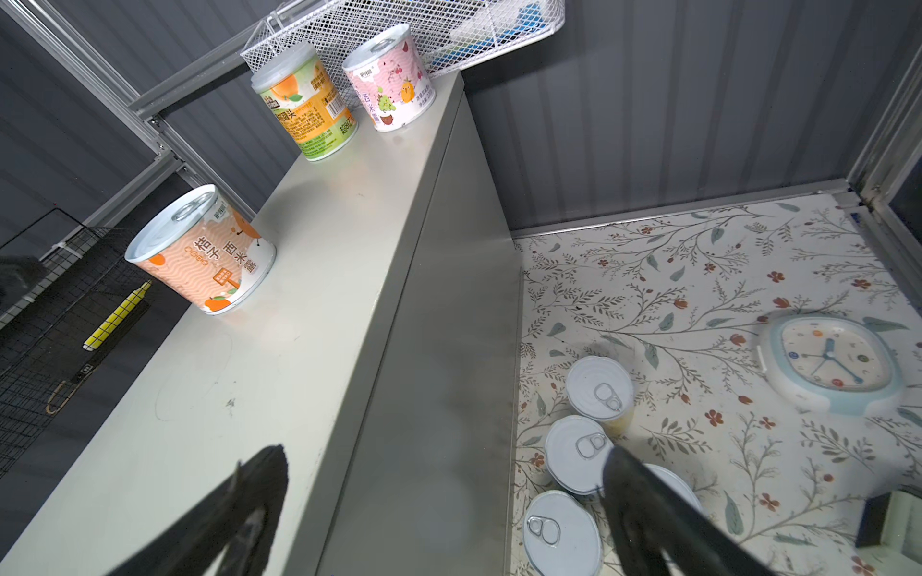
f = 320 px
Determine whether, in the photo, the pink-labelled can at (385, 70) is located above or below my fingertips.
above
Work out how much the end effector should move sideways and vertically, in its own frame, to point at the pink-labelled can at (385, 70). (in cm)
4.9 cm left; 11.5 cm up
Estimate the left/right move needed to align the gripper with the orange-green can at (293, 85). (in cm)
14.5 cm left
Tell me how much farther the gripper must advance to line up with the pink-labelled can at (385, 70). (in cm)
28.6 cm
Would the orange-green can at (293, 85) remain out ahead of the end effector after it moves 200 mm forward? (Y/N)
Y
